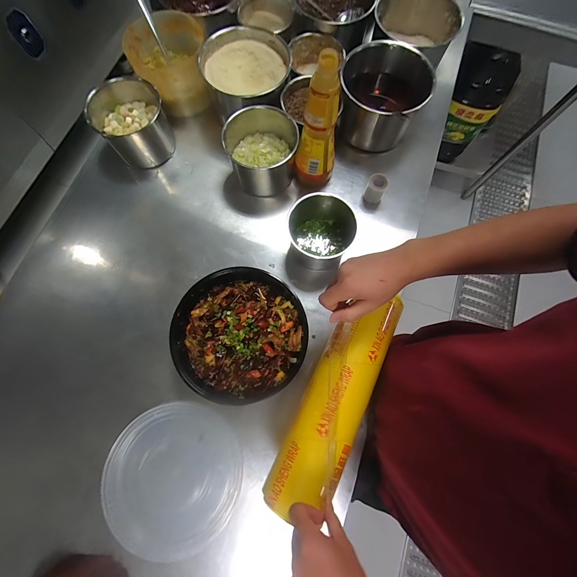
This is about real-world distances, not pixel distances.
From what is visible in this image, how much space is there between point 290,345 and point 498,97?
1.43 meters

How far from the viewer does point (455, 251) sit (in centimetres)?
35.5

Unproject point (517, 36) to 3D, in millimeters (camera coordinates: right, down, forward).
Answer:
(764, -840, 948)

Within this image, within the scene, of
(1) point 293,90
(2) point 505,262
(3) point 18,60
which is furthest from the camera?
(3) point 18,60

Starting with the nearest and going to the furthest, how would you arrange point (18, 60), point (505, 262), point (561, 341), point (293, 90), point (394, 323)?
1. point (561, 341)
2. point (505, 262)
3. point (394, 323)
4. point (293, 90)
5. point (18, 60)

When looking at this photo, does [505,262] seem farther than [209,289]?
No

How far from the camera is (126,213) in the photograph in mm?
792

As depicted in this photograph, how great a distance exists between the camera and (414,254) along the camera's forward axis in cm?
36.5

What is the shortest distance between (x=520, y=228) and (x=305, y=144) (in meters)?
0.40

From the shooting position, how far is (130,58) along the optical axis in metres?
0.64

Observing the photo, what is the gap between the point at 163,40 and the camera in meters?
0.70

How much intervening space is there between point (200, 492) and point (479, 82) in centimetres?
160.7

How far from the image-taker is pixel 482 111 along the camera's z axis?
1.20m

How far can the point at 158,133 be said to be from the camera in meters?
0.66

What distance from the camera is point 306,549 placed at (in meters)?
0.30

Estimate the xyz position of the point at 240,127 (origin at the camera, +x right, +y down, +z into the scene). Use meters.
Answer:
(-0.106, -0.354, 0.624)

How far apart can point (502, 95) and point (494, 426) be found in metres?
1.51

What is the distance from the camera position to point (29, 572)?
1.541ft

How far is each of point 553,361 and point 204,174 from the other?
2.284 ft

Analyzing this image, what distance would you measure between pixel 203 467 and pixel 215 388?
15.4cm

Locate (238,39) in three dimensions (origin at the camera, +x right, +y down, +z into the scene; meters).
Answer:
(-0.113, -0.568, 0.649)

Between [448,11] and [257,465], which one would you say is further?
[448,11]

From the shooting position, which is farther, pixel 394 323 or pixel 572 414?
pixel 394 323
